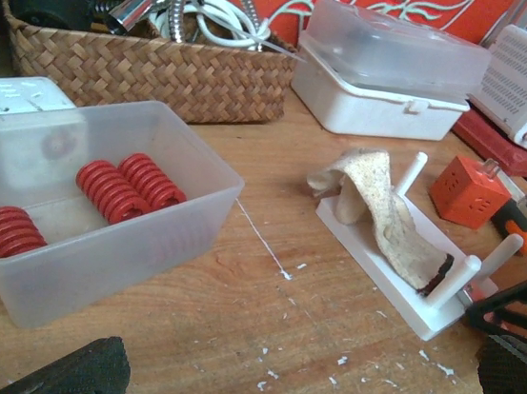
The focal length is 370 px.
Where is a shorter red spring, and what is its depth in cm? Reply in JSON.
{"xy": [105, 187], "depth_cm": 25.8}
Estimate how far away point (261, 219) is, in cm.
33.8
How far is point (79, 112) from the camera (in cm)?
24.4
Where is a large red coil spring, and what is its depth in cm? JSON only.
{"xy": [147, 178], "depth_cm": 27.7}
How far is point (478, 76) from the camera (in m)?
0.557
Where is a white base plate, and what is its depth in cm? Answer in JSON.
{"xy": [429, 321], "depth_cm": 29.7}
